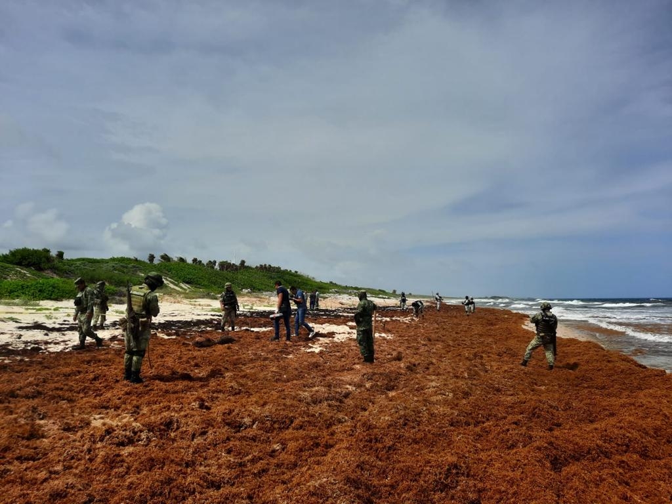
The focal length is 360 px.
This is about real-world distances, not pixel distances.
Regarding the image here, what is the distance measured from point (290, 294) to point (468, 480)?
12016 mm

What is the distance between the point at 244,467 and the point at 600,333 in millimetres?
29684

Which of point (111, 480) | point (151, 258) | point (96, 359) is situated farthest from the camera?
point (151, 258)

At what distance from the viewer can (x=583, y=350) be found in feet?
49.0

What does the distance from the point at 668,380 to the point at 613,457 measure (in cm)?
751

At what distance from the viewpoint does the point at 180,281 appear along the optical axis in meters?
53.0

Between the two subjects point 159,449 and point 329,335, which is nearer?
point 159,449

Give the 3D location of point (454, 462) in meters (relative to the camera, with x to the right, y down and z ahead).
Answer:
(1.70, 3.03, 5.18)

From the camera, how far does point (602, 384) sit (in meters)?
10.1

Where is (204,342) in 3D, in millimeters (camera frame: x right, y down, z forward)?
(-4835, 3316, 13273)

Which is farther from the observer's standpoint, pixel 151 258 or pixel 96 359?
pixel 151 258

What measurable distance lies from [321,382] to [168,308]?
20.6 metres

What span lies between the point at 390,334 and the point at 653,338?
17.6 m

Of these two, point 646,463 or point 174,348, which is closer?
point 646,463

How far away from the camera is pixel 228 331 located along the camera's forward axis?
671 inches

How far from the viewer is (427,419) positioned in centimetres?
684

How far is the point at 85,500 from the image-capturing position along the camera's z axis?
410 cm

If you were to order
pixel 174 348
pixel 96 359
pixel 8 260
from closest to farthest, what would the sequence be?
pixel 96 359
pixel 174 348
pixel 8 260

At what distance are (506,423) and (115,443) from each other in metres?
6.65

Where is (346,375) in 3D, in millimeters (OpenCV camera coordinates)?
(296, 3359, 9859)

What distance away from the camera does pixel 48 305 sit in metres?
22.6

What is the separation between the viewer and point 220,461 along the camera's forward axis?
501 centimetres

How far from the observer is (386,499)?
14.6ft
